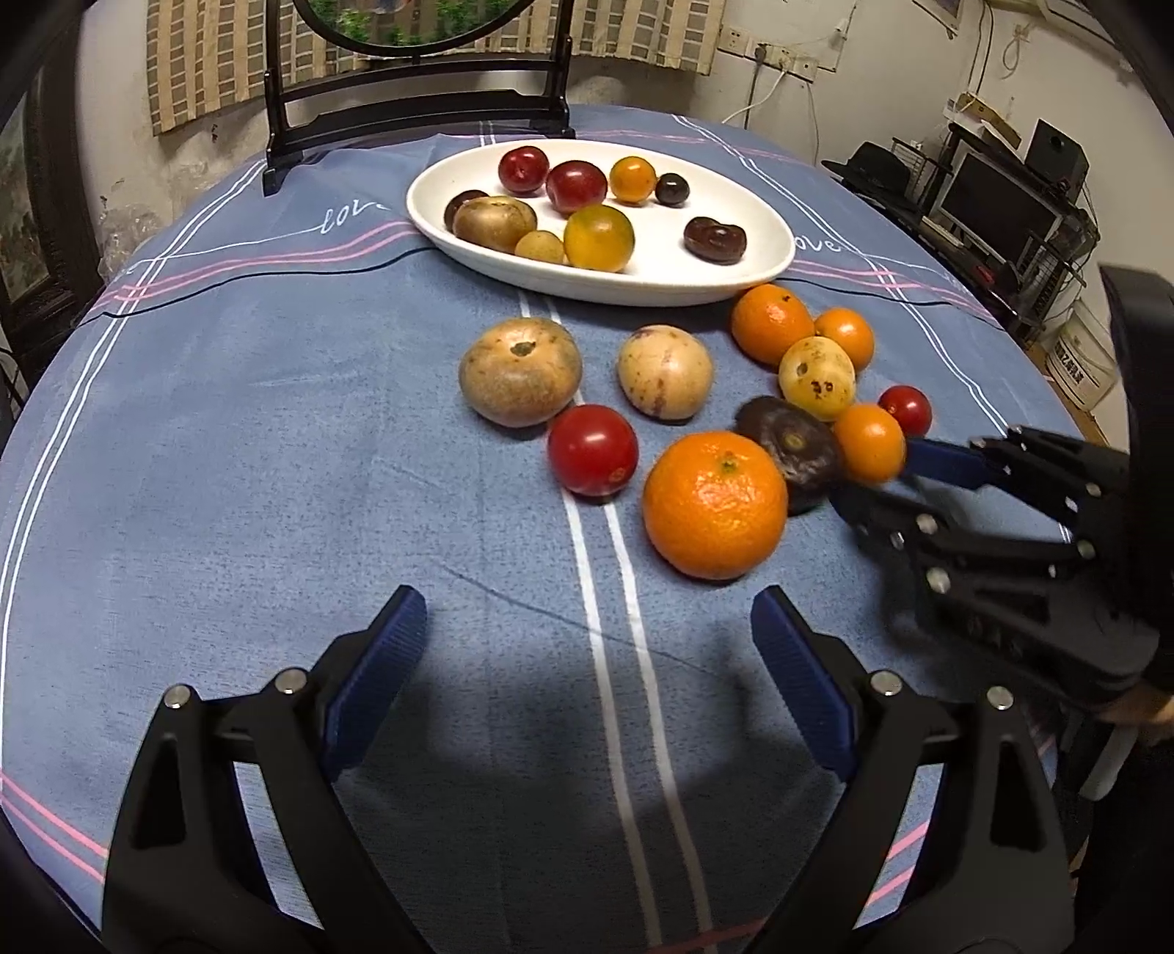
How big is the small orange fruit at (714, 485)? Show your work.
Actual span ≈ 4.4 cm
Edges: (714, 431), (714, 580)
Span in the image = 580 − 431 = 149 px
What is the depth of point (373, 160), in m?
0.340
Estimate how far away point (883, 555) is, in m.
0.151
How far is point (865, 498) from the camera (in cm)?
14.6
